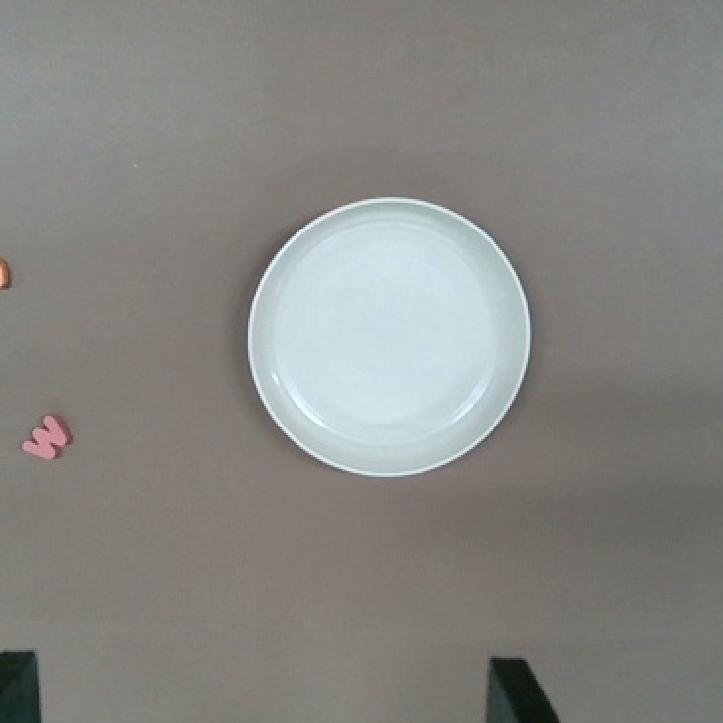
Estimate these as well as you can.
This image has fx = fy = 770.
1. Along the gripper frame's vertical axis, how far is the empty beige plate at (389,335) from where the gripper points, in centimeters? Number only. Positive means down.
-5.8
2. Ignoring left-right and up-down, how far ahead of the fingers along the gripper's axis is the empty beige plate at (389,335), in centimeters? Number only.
40.2
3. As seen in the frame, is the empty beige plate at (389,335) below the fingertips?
no
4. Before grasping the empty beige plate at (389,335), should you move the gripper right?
yes
